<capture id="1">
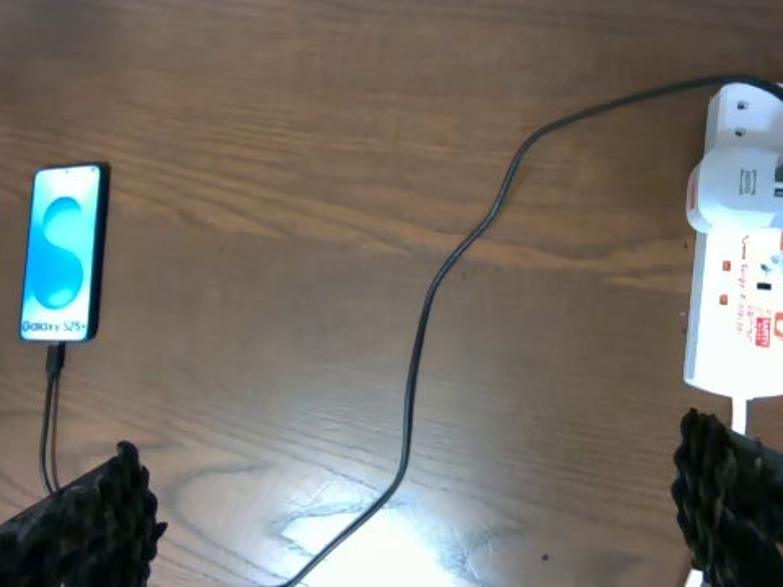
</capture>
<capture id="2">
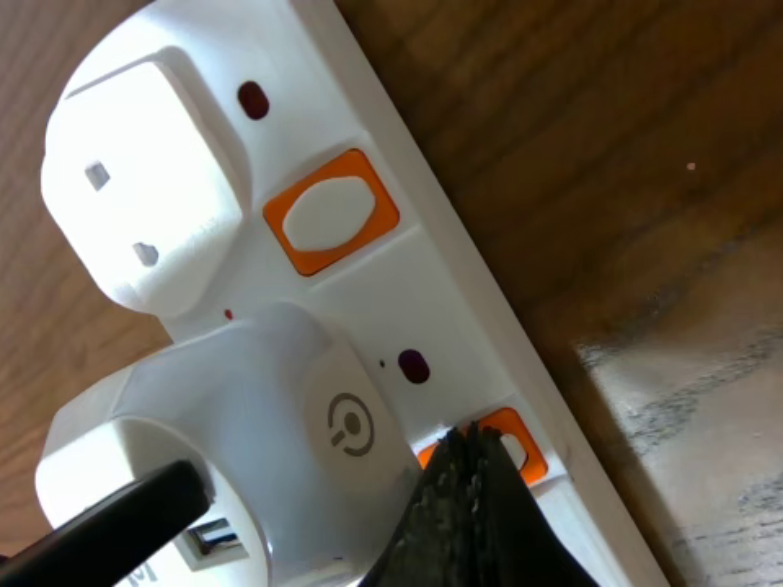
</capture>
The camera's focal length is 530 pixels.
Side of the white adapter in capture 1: right.
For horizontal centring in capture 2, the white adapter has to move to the right.
